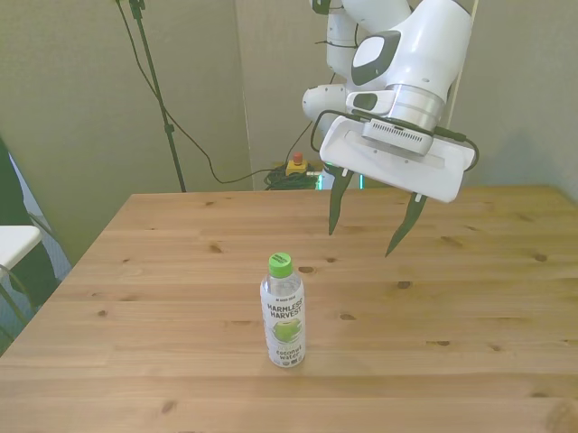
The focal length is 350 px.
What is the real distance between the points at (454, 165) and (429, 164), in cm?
3.1
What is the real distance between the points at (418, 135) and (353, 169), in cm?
9.8
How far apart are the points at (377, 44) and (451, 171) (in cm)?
21.3
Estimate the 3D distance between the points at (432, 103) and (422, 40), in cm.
8.2
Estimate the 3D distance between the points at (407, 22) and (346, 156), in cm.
20.2
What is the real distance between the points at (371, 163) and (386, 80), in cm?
12.3
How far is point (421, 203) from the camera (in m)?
0.487
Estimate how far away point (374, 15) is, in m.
0.658
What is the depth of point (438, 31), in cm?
44.9
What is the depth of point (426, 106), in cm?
45.9
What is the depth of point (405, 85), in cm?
46.3
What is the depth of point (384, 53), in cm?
49.8
